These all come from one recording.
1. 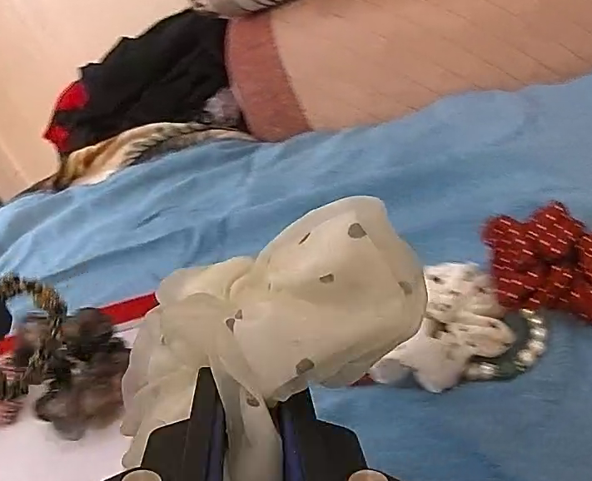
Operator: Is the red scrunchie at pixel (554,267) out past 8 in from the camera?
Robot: Yes.
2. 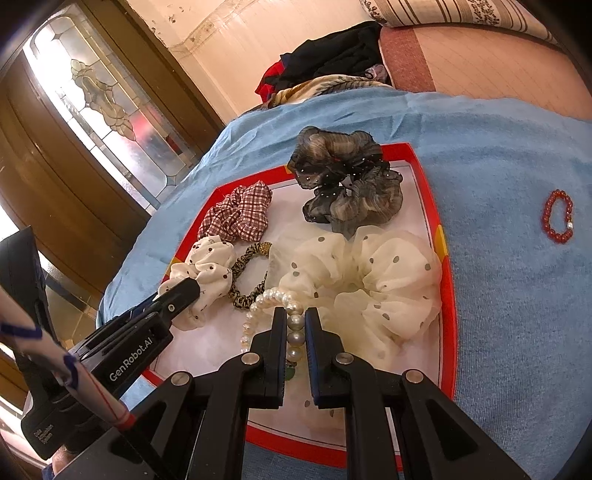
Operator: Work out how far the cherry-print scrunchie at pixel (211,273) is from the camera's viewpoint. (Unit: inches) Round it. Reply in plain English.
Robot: Roughly 7 in from the viewpoint.
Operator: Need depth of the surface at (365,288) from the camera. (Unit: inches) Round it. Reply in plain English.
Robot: Its depth is about 5 in.
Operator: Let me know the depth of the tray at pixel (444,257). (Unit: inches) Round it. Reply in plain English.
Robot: 4 in or so.
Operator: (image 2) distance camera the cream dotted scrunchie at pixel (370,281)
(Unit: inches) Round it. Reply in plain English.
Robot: About 5 in.
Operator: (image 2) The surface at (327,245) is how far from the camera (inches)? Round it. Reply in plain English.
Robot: That's 5 in.
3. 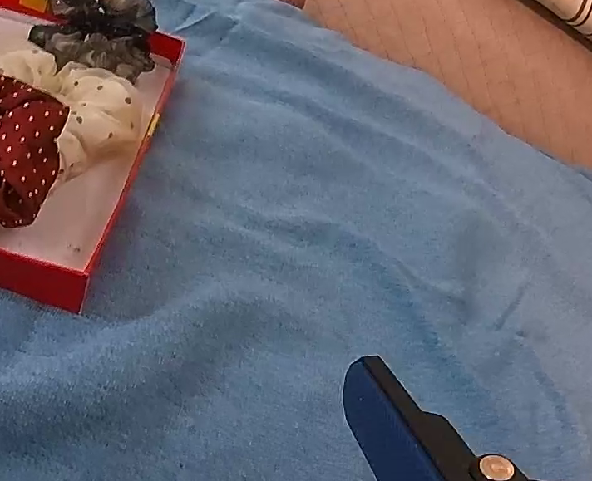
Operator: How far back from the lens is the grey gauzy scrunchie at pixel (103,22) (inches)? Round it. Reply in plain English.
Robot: The grey gauzy scrunchie at pixel (103,22) sits about 13 in away.
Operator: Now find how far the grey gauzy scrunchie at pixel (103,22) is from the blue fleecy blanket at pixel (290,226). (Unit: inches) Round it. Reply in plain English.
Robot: It's about 8 in.
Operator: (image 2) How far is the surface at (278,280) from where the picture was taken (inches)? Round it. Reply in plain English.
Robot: 6 in from the camera.
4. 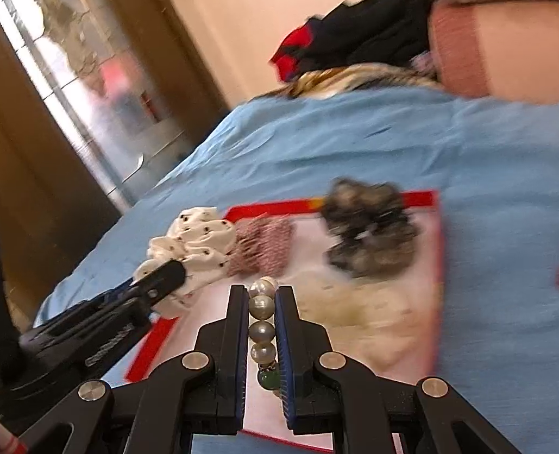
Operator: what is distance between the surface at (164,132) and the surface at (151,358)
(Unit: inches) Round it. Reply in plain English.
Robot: The distance is about 37 in.
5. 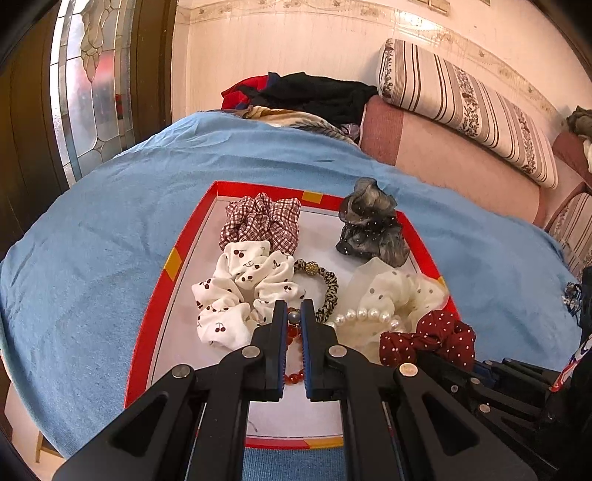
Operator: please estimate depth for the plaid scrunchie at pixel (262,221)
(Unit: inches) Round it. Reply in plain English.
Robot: Estimated at 9 in.
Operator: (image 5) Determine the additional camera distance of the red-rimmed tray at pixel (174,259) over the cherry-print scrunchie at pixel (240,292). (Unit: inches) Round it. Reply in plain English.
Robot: 1 in behind.
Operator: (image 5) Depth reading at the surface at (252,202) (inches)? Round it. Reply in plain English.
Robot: It's roughly 9 in from the lens.
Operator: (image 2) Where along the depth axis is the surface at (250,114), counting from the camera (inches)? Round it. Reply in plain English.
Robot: It's 22 in away.
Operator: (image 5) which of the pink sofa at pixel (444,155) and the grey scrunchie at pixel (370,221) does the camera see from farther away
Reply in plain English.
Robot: Looks like the pink sofa.
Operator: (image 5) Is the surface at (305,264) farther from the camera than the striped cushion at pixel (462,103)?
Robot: No.
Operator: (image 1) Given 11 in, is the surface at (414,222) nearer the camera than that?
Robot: No.
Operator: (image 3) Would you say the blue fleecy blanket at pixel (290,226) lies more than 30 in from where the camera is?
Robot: No.
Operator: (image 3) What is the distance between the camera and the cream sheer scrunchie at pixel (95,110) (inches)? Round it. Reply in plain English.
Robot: The camera is 11 in from the cream sheer scrunchie at pixel (95,110).
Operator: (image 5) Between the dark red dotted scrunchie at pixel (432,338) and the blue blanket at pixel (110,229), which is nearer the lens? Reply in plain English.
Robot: The dark red dotted scrunchie is closest.
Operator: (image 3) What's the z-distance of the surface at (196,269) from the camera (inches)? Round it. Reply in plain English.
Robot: It's roughly 11 in from the lens.
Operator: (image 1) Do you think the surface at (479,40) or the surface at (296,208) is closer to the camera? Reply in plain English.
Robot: Going with the surface at (296,208).
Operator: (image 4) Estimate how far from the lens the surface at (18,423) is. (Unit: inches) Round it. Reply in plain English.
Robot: That's 4 in.
